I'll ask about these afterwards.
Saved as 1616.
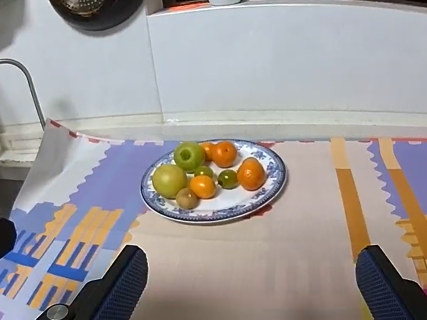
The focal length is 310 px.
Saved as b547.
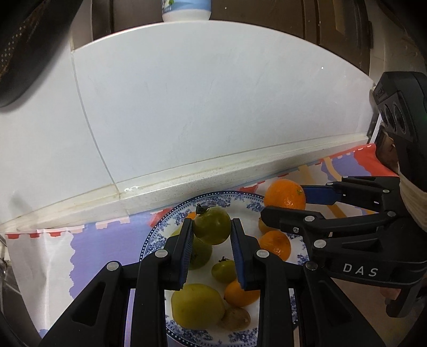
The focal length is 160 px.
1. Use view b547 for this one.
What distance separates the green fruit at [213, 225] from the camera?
106 millimeters
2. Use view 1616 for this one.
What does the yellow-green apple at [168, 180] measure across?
48 millimeters
